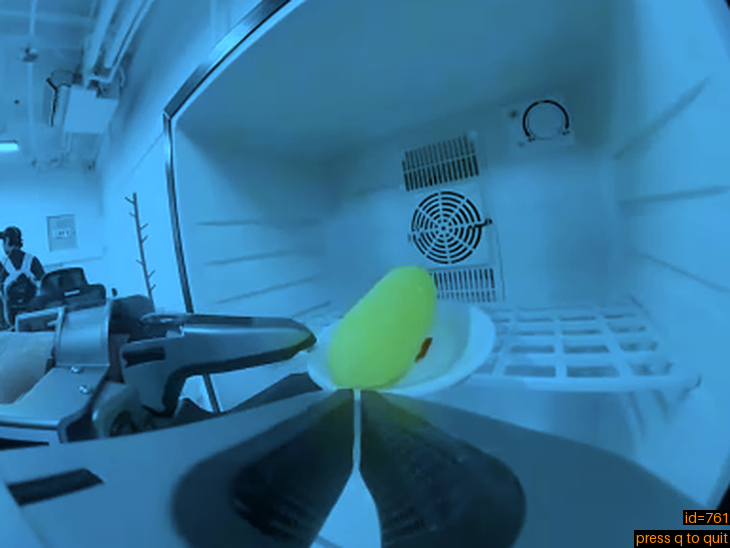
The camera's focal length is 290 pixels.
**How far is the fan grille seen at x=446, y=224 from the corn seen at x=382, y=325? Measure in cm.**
Around 19.7 cm.

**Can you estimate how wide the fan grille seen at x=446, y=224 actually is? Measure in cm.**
Around 8.3 cm.

